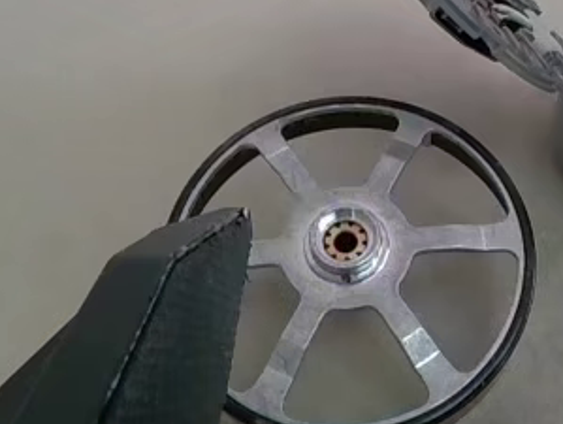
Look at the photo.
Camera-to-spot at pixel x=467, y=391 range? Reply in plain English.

Around 15.2 cm.

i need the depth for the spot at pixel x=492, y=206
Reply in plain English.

Around 20.7 cm.

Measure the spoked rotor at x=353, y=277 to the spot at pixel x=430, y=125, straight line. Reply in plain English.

4.5 cm

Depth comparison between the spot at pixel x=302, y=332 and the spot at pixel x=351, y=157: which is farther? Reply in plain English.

Farther: the spot at pixel x=351, y=157

